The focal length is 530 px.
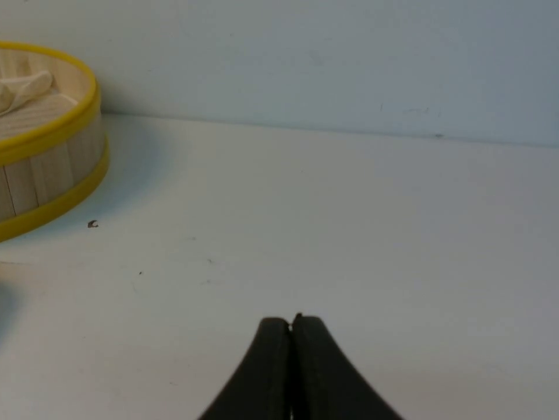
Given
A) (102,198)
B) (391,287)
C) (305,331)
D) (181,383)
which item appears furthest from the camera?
(102,198)

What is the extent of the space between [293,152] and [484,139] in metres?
0.189

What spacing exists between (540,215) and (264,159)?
230mm

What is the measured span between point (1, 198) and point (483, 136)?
422mm

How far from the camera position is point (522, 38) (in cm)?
46.2

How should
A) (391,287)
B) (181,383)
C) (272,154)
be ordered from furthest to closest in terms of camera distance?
(272,154) > (391,287) > (181,383)

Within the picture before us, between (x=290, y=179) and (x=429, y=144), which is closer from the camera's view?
(x=290, y=179)

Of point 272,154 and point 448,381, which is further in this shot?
point 272,154

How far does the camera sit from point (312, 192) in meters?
0.432

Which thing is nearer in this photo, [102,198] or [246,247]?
[246,247]

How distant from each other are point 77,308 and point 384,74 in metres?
0.334

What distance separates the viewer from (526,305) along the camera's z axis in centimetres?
33.2

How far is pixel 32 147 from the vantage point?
1.191 feet

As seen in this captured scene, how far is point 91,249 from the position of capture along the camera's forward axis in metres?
0.369

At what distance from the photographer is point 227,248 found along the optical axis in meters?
0.371

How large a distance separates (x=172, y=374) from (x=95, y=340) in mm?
52

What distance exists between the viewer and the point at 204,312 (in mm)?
321

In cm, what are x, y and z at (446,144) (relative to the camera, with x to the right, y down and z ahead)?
(15.8, -6.2, 50.3)

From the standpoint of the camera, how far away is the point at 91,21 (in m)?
0.496

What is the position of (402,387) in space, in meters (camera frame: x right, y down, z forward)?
(0.065, 0.094, 0.280)

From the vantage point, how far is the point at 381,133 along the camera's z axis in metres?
0.525

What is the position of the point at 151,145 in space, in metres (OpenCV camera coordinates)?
(-0.120, -0.060, 0.494)

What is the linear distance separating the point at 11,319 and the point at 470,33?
0.419 metres
